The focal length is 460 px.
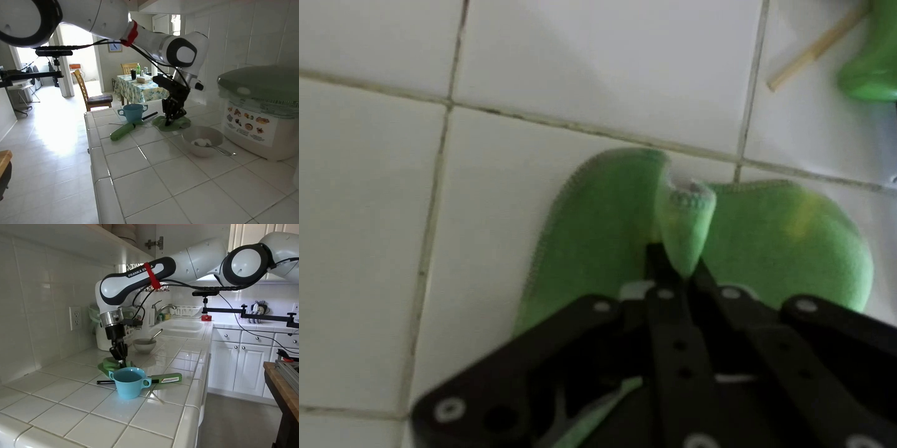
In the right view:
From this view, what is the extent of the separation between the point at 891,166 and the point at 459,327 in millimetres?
189

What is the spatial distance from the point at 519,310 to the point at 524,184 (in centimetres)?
4.6

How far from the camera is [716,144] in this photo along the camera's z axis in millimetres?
180

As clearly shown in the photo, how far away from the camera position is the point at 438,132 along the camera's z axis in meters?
0.158

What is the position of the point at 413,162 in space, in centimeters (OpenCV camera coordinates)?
(-6.4, -2.1, 15.7)

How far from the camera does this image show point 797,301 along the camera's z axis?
124 millimetres

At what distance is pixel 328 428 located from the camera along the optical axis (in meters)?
0.156

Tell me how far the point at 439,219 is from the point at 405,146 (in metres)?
0.027

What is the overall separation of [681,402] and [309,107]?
0.148 meters

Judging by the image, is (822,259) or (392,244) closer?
(392,244)

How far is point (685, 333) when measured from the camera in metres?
0.102

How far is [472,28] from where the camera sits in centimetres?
15.9

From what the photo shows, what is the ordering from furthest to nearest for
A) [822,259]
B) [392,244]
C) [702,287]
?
[822,259] → [392,244] → [702,287]

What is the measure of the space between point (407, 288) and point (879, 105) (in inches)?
7.94

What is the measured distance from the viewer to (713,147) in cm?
18.0

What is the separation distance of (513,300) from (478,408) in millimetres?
82

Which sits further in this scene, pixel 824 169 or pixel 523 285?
pixel 824 169

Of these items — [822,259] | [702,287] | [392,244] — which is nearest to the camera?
[702,287]

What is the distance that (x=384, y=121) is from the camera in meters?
0.154

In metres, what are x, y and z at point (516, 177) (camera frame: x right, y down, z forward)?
(-0.029, -0.017, 0.165)

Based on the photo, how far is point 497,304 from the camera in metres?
0.166

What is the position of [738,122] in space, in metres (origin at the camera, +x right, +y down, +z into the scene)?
(0.055, -0.040, 0.181)
